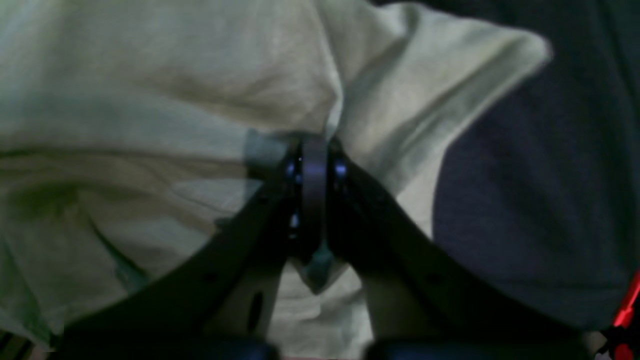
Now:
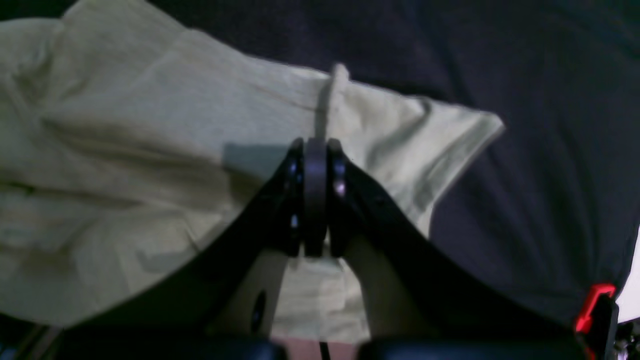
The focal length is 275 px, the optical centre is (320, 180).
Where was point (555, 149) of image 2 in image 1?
[599, 87]
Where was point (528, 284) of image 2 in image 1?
[559, 273]
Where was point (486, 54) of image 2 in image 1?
out of view
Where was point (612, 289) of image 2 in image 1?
out of view
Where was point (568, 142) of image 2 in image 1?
[618, 77]
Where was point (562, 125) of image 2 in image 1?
[609, 52]
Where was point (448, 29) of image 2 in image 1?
out of view
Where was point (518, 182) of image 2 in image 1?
[546, 136]
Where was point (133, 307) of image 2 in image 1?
on the gripper
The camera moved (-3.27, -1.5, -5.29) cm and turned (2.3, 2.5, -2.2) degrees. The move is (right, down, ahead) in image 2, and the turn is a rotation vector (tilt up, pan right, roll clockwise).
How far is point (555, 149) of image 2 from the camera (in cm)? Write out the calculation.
Match in image 1: (599, 87)
Lens distortion: small
Without the rotation = (599, 87) rotated by (-2.3, -2.5, 2.2) degrees = (576, 113)
Parallax in y = 113 - 149 = -36 px
Pixels from centre = 113 - 180 = -67 px
Depth = (focal length · move down - pixels from centre · move ahead) / parallax = (275 · (-1.5) - (-67) · (-5.29)) / (-36) = (-412.5 - 354.43) / (-36) = -766.93 / (-36) = 21.3 cm
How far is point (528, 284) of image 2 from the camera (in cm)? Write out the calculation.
Match in image 1: (559, 273)
Lens distortion: small
Without the rotation = (559, 273) rotated by (-2.3, -2.5, 2.2) degrees = (538, 291)
Parallax in x = 538 - 528 = 10 px
Pixels from centre = 538 - 320 = 218 px
Depth = (focal length · move right - pixels from centre · move ahead) / parallax = (275 · (-3.27) - 218 · (-5.29)) / 10 = (-899.25 - (-1153.22)) / 10 = 253.97 / 10 = 25.4 cm
